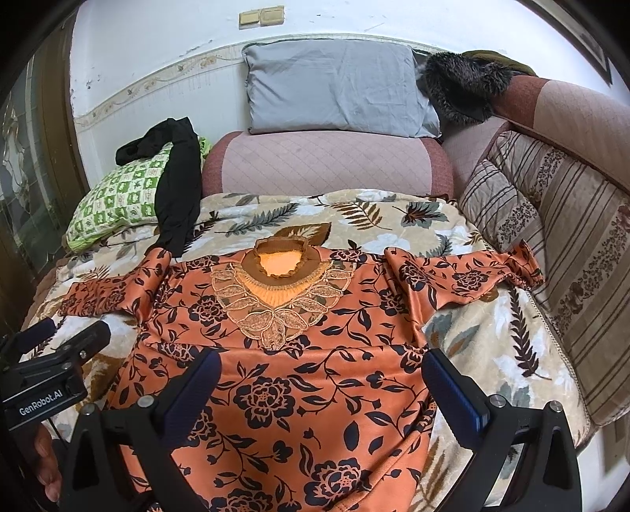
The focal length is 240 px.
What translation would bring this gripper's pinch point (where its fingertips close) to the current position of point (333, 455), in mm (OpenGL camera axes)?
(14, -155, -77)

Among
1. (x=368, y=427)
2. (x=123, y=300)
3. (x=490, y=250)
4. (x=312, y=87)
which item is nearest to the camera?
(x=368, y=427)

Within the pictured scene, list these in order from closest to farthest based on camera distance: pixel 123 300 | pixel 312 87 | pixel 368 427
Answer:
pixel 368 427 < pixel 123 300 < pixel 312 87

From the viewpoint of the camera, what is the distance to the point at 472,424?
56 millimetres

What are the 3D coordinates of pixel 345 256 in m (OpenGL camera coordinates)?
(0.053, 0.040, -0.471)

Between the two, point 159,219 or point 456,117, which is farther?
point 456,117

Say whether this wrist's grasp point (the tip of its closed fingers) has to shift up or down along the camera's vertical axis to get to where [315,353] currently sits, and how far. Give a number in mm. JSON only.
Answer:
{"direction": "down", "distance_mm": 58}

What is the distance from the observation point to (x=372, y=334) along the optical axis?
13.53 inches

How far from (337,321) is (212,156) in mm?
665

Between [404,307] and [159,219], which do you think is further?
[159,219]

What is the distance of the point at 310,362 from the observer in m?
0.284

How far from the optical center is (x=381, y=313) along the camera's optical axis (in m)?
0.371

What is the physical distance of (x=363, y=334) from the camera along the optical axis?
0.343m

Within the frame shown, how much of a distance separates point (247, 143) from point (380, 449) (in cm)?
81.8

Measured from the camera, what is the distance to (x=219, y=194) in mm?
656

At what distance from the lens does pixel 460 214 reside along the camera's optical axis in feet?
2.062

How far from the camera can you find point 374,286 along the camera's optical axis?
0.423m

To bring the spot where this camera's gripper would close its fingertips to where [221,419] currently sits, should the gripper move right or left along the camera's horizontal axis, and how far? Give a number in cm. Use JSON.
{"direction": "left", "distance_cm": 11.8}

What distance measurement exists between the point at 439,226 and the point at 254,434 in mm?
606

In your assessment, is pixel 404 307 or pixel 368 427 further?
pixel 404 307

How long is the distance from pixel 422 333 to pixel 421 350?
0.026 metres

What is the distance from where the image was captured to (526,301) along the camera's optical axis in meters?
0.363

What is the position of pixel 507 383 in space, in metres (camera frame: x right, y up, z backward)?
(0.278, -0.158, -0.249)

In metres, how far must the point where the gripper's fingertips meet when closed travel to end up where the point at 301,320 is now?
0.240

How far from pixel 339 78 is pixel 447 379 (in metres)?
0.840

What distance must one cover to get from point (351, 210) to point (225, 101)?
68.7 centimetres

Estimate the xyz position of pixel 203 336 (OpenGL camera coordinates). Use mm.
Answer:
(-179, -93, -339)
